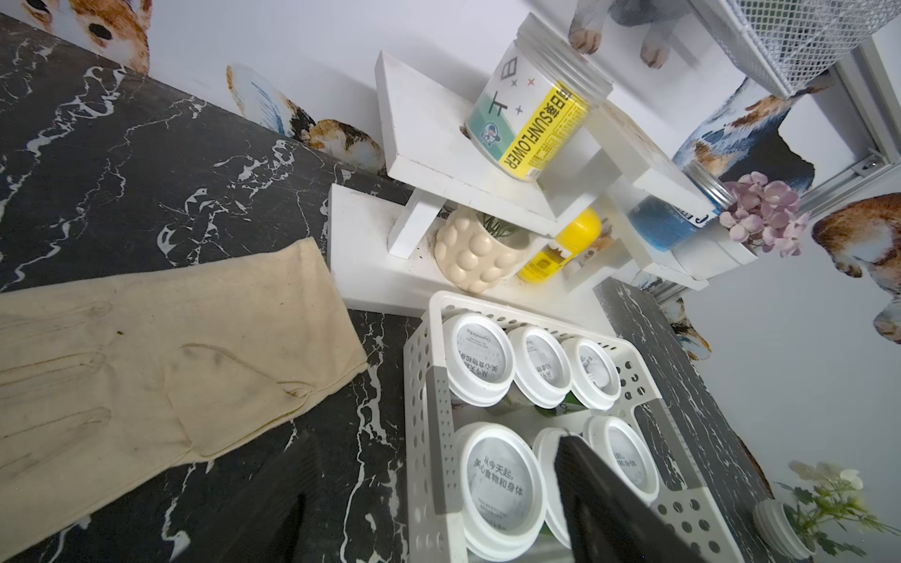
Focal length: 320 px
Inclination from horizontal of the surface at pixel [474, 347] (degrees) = 9
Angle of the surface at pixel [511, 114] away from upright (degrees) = 0
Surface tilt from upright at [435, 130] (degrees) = 88
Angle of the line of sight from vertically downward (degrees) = 51
